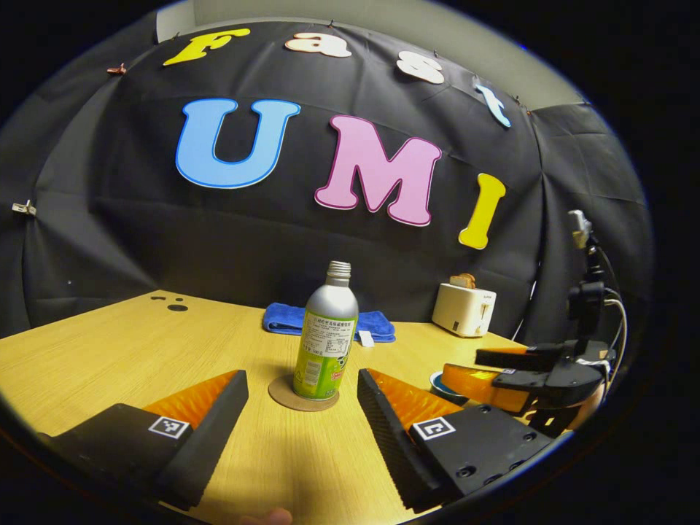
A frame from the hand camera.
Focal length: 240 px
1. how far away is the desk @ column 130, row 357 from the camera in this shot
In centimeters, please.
19.7 cm.
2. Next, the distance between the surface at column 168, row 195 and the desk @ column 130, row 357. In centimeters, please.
46.0 cm.
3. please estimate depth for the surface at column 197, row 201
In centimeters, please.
47.4 cm.
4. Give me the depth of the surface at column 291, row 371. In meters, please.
0.314 m.
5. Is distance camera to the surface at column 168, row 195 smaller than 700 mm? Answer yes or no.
Yes.
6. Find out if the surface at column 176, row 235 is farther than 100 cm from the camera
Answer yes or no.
No.
